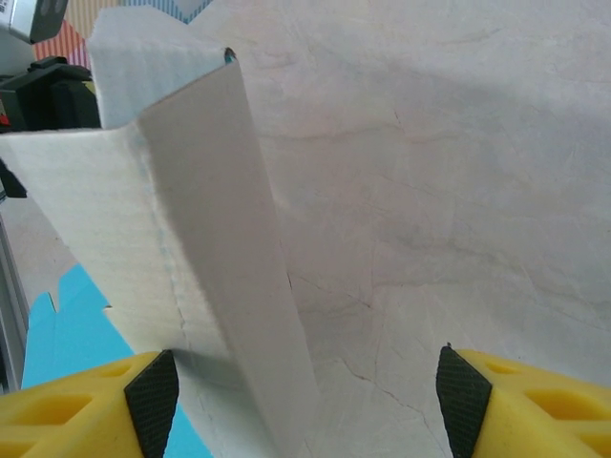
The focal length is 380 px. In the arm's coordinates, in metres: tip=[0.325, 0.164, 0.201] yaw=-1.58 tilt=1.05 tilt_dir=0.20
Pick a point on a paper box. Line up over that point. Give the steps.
Paper box: at (158, 200)
Where the gripper would land: (412, 426)
Gap right in the image: about -0.008 m
Gap up in the image: about 0.020 m
Image right, in the arm's axes = (cos(yaw), sin(yaw)) = (cos(-1.58), sin(-1.58)) = (-0.009, -1.000)
Image up, in the arm's axes = (-sin(yaw), cos(yaw)) = (1.000, -0.009)
Move = gap right * image right + gap up * image up = -0.008 * (-0.009, -1.000) + 0.020 * (1.000, -0.009) = (0.020, 0.008) m
New position = tip + move = (0.325, 0.164) + (0.020, 0.008) = (0.345, 0.172) m
Distance to move = sqrt(0.020^2 + 0.008^2) = 0.022 m
Lined up before the move (within 0.02 m)? 0.022 >= 0.02, so no
